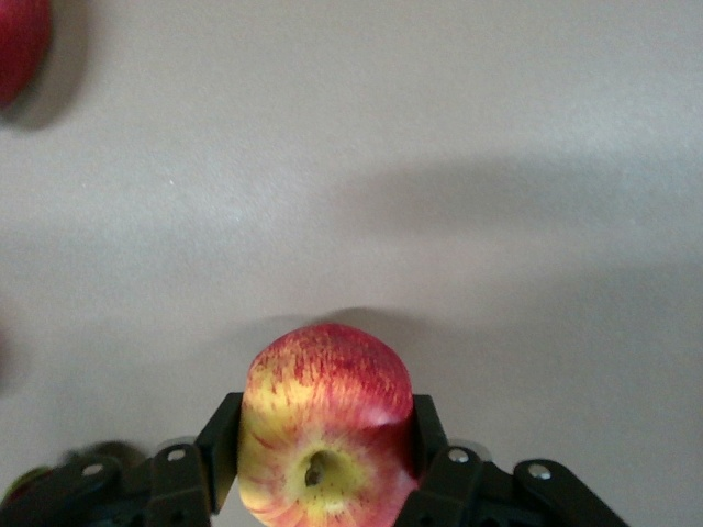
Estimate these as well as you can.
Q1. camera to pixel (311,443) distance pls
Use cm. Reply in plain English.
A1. About 13.0 cm.

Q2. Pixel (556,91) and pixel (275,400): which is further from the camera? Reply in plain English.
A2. Probably pixel (556,91).

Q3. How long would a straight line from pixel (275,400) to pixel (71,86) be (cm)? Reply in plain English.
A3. About 17.1 cm apart.

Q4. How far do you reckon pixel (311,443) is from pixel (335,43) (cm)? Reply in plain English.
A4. 15.8 cm or so.

